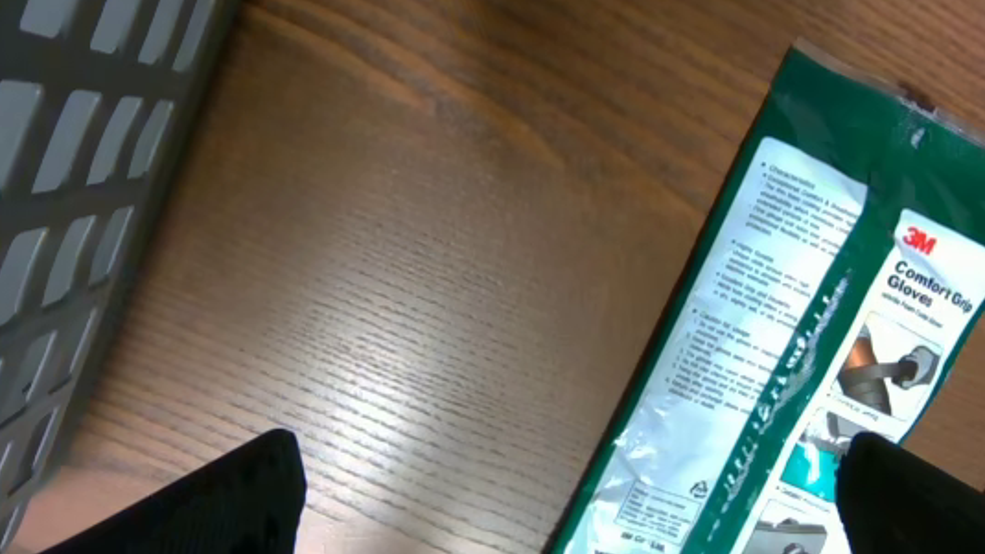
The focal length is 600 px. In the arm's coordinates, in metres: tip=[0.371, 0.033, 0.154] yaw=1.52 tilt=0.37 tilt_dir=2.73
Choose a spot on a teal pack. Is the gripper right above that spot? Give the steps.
Teal pack: pixel (875, 212)
Spot straight below the gripper: (511, 291)
Error right in the picture: about 0.154 m
Error up in the picture: about 0.035 m
Picture right, in the arm's axes = (cos(yaw), sin(yaw)) = (cos(1.52), sin(1.52)) = (0.051, 0.999)
Picture up, in the arm's axes = (-sin(yaw), cos(yaw)) = (-0.999, 0.051)
Move = error right * picture right + error up * picture up = 0.154 * (0.051, 0.999) + 0.035 * (-0.999, 0.051) = (-0.027, 0.156) m
Goal = tip + move = (0.371, 0.033) + (-0.027, 0.156) = (0.344, 0.189) m
Length of the move = sqrt((-0.027)^2 + 0.156^2) = 0.158 m
Lined up (within 0.02 m)? 0.158 >= 0.02, so no
